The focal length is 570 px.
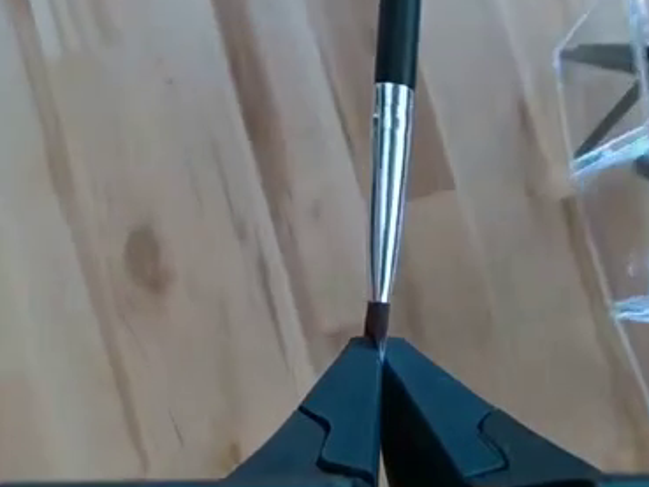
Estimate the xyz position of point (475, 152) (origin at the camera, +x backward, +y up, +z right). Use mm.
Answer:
(-272, 43, 72)

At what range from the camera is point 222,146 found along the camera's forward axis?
28.0cm

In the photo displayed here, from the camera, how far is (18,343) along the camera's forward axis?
28.2 centimetres

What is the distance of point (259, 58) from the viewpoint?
281 millimetres

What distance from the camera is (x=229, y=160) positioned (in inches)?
11.00

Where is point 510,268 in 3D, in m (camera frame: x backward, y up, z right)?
(-0.268, -0.012, 0.088)

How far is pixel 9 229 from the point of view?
0.285 meters

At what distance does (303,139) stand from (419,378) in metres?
0.207

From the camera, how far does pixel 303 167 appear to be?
0.277 metres

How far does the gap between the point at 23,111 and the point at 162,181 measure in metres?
0.080

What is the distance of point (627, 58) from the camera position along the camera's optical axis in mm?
268

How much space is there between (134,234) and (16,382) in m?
0.094

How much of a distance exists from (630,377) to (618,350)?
0.013 meters

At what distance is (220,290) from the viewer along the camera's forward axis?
277 millimetres

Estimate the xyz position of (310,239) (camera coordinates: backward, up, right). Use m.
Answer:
(-0.275, 0.002, -0.007)

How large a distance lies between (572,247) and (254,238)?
0.150 m

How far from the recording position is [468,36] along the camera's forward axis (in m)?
0.275

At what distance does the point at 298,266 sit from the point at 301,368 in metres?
0.049
